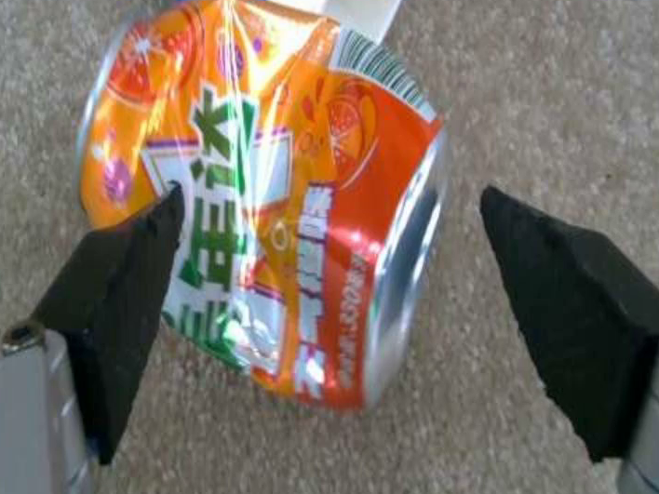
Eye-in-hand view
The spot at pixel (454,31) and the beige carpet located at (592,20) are 75 mm apart.
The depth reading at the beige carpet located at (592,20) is 232 mm.
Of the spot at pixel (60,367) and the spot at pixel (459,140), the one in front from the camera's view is the spot at pixel (60,367).
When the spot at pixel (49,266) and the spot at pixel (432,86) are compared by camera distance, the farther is the spot at pixel (432,86).
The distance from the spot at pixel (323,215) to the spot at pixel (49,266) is 111 mm.
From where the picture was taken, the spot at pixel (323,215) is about 112 mm away.
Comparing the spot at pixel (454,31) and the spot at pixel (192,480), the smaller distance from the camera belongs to the spot at pixel (192,480).
